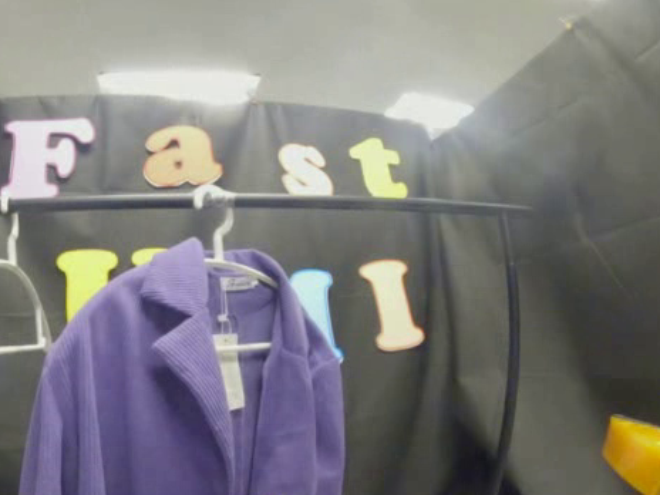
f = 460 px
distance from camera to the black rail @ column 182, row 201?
0.50 meters from the camera.
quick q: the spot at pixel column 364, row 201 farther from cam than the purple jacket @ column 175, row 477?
Yes.
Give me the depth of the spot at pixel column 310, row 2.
That's 2.45 meters.
